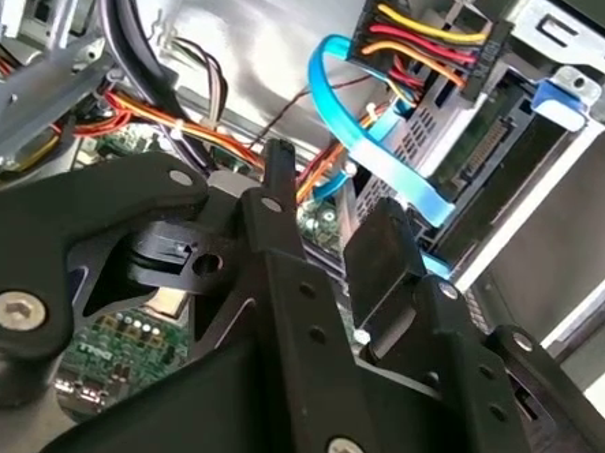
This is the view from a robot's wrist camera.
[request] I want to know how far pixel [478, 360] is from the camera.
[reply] about 0.096 meters
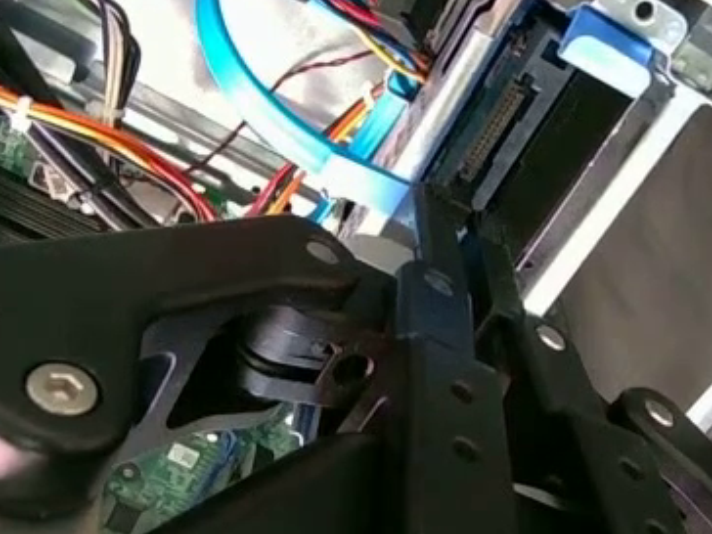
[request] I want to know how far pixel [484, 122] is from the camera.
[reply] about 0.155 meters
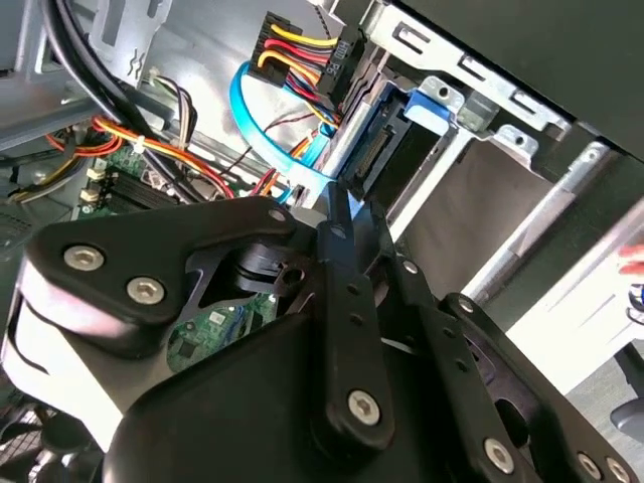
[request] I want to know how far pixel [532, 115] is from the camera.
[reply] about 0.137 meters
